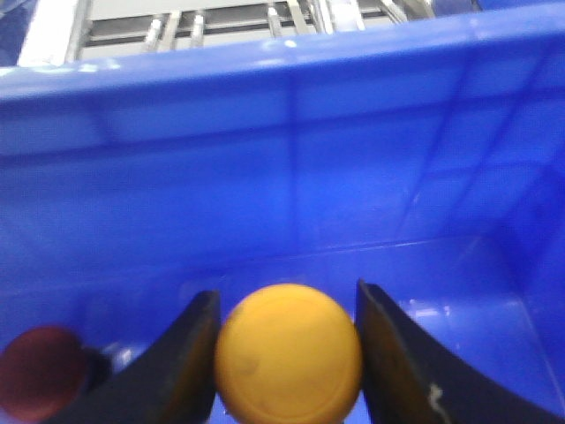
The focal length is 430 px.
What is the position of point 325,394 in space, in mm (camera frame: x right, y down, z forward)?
(9, 42, 95)

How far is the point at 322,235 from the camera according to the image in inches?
9.80

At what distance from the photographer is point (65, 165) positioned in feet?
0.572

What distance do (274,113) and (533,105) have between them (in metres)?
0.105

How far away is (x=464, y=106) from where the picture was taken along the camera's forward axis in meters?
0.171

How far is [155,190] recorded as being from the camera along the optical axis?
19.4 cm

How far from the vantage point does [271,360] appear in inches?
3.86

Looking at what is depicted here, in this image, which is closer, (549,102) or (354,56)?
(354,56)

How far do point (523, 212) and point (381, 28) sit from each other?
0.458ft

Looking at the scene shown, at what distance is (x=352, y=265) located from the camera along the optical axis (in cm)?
26.9

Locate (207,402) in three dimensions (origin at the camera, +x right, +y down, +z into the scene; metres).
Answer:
(-0.017, 0.044, 0.095)

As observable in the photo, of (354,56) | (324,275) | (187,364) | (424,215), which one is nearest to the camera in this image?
(187,364)

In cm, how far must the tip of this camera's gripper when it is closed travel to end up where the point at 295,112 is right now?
8.0

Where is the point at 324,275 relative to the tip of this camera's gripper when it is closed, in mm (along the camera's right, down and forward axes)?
(23, 13, 150)

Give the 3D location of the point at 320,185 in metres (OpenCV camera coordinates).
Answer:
(0.016, -0.008, 0.205)

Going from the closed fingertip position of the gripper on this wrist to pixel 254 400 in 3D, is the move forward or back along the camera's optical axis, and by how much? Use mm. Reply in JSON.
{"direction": "back", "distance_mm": 23}

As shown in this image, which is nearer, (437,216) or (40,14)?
(437,216)

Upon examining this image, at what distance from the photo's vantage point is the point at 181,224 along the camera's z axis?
0.221 m

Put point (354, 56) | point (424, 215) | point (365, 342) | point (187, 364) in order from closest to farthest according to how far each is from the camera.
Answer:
point (187, 364), point (365, 342), point (354, 56), point (424, 215)

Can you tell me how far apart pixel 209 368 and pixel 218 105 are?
0.307ft

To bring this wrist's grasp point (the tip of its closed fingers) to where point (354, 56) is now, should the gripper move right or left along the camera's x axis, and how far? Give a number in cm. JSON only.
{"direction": "right", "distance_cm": 2.3}

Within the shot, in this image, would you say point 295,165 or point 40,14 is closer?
point 295,165

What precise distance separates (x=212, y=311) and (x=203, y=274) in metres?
0.174

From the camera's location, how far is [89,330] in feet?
0.841

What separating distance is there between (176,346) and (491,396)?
0.183ft

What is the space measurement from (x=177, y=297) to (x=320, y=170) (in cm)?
13.0

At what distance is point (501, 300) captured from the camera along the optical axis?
256 millimetres
